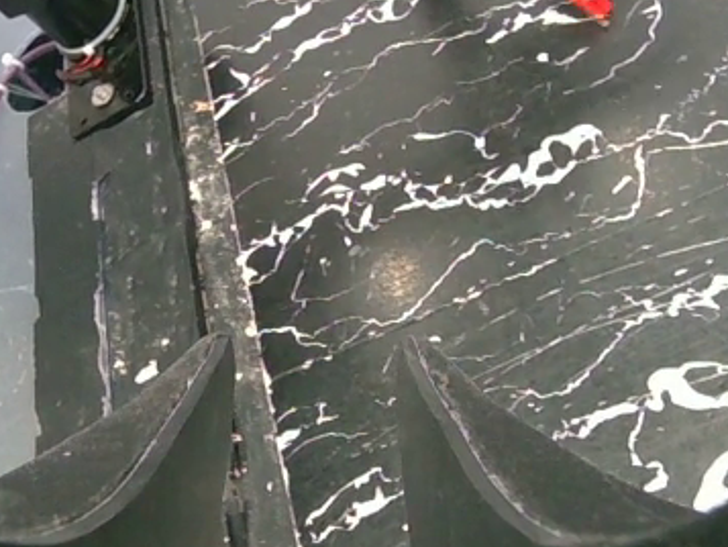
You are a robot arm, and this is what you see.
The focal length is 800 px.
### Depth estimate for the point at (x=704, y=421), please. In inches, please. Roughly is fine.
13 inches

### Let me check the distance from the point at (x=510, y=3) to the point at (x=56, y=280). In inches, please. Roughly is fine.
13 inches

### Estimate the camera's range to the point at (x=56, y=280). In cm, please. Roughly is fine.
52 centimetres

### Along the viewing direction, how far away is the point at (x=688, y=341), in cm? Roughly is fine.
34 centimetres

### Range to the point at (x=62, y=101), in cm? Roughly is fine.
60 centimetres

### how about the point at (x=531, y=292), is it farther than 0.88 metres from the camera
no

